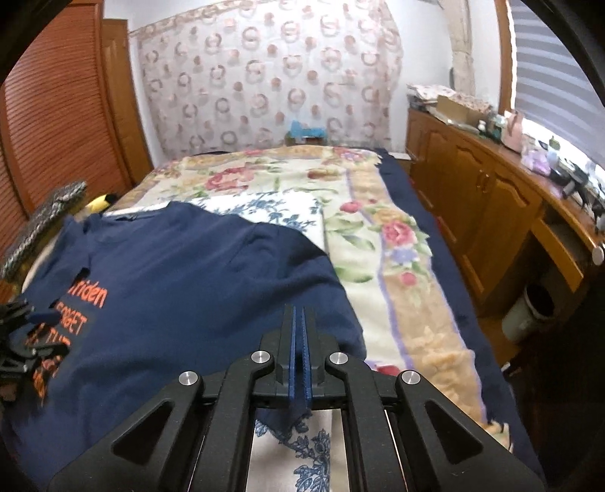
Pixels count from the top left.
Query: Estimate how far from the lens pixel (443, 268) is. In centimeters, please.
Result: 55.3 centimeters
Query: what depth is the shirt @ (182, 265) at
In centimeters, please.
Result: 22.8 centimeters
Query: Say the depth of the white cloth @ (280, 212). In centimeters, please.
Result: 29.9 centimeters
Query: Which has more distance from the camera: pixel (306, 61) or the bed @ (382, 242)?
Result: Pixel (306, 61)
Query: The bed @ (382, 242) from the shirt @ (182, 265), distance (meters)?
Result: 0.559 meters
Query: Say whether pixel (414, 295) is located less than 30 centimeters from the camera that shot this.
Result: No
